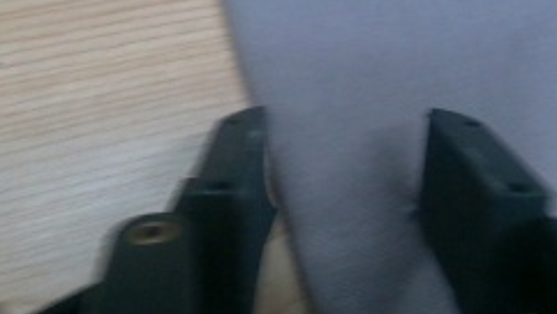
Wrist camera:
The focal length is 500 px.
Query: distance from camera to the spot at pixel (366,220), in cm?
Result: around 11.0 centimetres
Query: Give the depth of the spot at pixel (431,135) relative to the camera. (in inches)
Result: around 3.6 inches
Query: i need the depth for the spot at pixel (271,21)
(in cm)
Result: around 13.1 centimetres
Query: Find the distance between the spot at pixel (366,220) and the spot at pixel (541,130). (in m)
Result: around 0.049 metres
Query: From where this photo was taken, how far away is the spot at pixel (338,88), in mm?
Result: around 123 millimetres
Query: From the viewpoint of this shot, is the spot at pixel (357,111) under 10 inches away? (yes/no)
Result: yes
